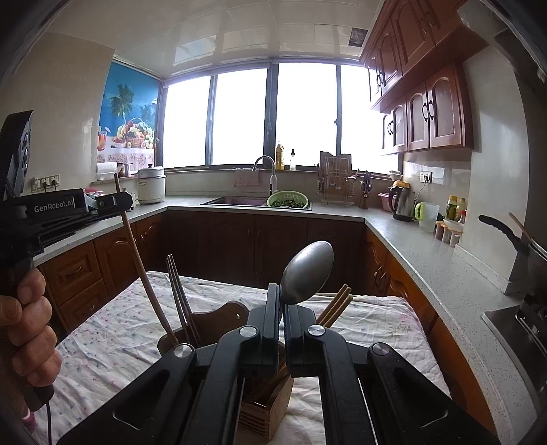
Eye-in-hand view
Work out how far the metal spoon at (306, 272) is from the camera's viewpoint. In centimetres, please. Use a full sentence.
The metal spoon at (306, 272) sits 10.0 cm from the camera.
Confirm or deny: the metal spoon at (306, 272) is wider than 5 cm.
No
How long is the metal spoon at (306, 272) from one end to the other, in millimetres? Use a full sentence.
The estimated length of the metal spoon at (306, 272) is 38 mm.
